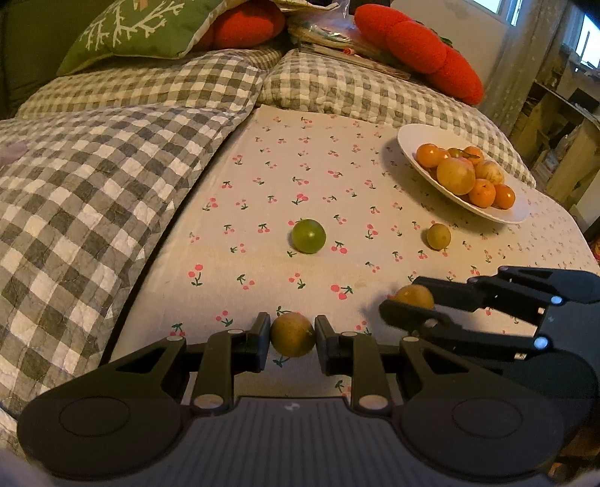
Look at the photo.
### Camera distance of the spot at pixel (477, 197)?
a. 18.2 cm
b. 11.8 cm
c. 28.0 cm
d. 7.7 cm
c.

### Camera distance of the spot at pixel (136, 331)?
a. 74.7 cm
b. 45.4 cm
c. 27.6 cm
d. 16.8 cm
d.

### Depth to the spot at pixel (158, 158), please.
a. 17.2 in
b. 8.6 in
b.

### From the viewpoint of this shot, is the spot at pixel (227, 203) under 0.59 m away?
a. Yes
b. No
a.

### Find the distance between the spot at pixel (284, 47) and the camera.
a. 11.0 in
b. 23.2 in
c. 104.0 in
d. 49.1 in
b.

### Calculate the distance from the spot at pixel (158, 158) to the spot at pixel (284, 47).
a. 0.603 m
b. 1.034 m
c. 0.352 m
a.

